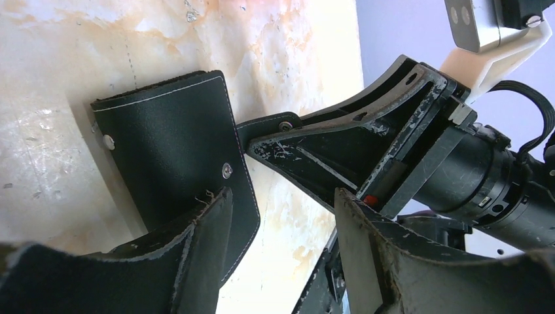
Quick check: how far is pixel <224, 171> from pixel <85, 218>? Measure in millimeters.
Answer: 67 mm
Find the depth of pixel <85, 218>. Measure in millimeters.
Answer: 112 mm
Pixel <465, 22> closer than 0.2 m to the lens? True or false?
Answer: True
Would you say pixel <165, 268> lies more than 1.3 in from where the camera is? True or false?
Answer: True
